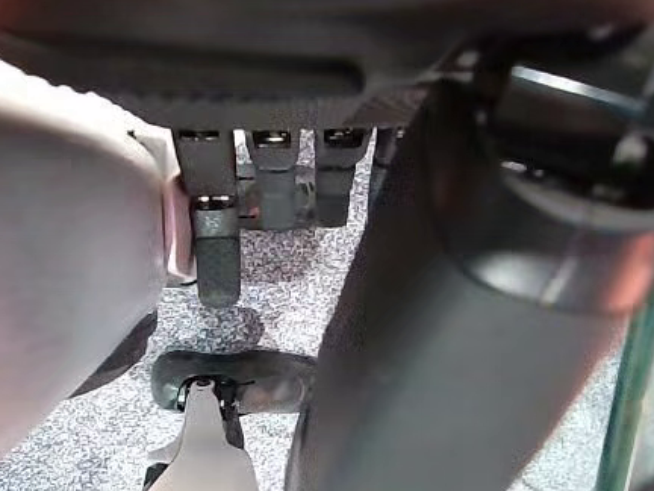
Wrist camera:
Is the surface at (577, 467) nearer the camera than the surface at (80, 59), or is it the reverse?
The surface at (80, 59).

which one is more distant the surface at (265, 323) or the surface at (12, 247)
The surface at (265, 323).

checking depth order, the surface at (356, 397) or the surface at (56, 34) nearer the camera?
The surface at (56, 34).

Please report the distance between the lens and the surface at (382, 490). Use centimetres.
7.1 centimeters.

